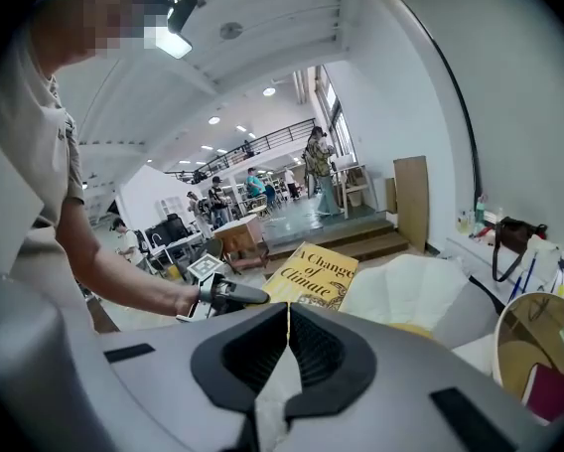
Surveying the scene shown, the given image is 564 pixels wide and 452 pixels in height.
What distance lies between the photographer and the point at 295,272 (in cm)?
33.0

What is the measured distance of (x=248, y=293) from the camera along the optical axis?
282mm

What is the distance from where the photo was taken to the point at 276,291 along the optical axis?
0.302 meters

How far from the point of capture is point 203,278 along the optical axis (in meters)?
0.284

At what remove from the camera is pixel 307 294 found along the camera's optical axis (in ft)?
0.919

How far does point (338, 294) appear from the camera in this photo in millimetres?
268

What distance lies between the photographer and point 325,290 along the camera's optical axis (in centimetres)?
28.0

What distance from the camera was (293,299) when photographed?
0.913ft

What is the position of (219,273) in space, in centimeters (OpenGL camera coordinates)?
(-13.3, -10.0, -30.2)

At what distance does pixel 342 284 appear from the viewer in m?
0.284
